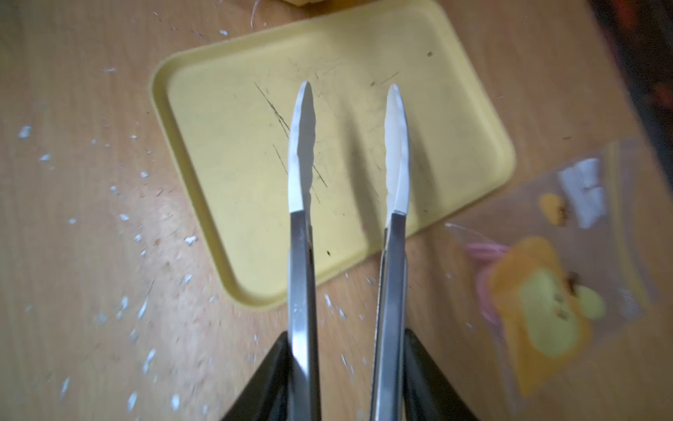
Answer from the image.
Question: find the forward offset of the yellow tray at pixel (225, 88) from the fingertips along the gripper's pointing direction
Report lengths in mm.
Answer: The yellow tray at pixel (225, 88): 177 mm.

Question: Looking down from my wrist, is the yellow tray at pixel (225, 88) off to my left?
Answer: yes

